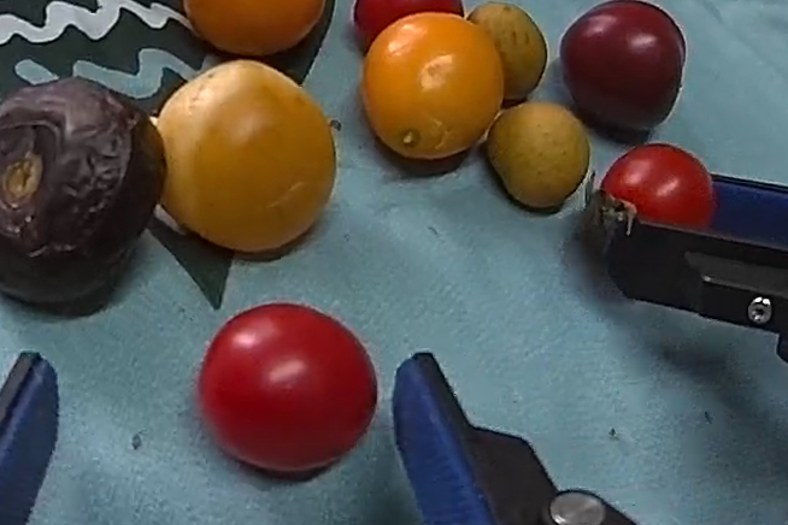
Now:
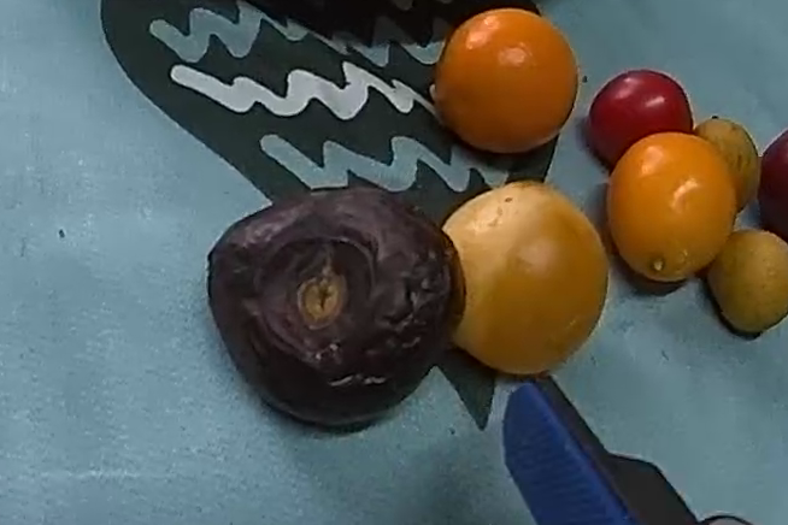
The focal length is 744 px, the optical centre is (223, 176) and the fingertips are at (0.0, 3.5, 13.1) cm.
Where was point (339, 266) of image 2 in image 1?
[38, 148]
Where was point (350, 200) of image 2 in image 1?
[53, 90]
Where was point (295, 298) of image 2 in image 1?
[1, 181]
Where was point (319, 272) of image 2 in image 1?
[22, 156]
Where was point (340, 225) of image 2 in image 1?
[39, 111]
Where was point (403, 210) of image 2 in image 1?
[106, 96]
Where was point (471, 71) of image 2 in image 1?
out of view
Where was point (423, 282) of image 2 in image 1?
[104, 149]
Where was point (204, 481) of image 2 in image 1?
out of view
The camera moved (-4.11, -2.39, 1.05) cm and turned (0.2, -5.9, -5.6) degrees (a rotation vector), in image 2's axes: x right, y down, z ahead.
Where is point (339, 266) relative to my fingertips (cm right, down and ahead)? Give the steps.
In image 1: (38, 148)
Lens distortion: small
Corrected for the turn = (38, 148) rotated by (-0.2, 5.9, 5.6) degrees = (121, 137)
Parallax in x = 121 - 339 = -218 px
Pixels from centre = 121 - 223 = -102 px
Depth = (focal length * move right - pixels from centre * move ahead) / parallax = (744 * (-4.11) - (-102) * 1.05) / (-218) = (-3057.84 - (-107.1)) / (-218) = -2950.74 / (-218) = 13.5 cm
Right of the camera = (x - centre x) * depth / focal length = (339 - 223) * 13.5 / 744 = 2.1 cm
Down from the camera = (y - centre y) * depth / focal length = (266 - 176) * 13.5 / 744 = 1.6 cm
Offset = (right, down, depth) - fingertips = (2.1, 1.6, 13.5) - (0.0, 3.5, 13.1) = (2.1, -1.9, 0.4) cm
Is that point where the fingertips would close? maybe
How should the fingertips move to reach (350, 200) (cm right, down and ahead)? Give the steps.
In image 1: (53, 90)
Lens distortion: small
Corrected for the turn = (53, 90) rotated by (-0.2, 5.9, 5.6) degrees = (141, 82)
Parallax in x = 141 - 350 = -209 px
Pixels from centre = 141 - 223 = -82 px
Depth = (focal length * move right - pixels from centre * move ahead) / parallax = (744 * (-4.11) - (-82) * 1.05) / (-209) = (-3057.84 - (-86.1)) / (-209) = -2971.74 / (-209) = 14.2 cm
Right of the camera = (x - centre x) * depth / focal length = (350 - 223) * 14.2 / 744 = 2.4 cm
Down from the camera = (y - centre y) * depth / focal length = (200 - 176) * 14.2 / 744 = 0.5 cm
Offset = (right, down, depth) - fingertips = (2.4, 0.5, 14.2) - (0.0, 3.5, 13.1) = (2.4, -3.0, 1.1) cm
Is that point where the fingertips would close? no
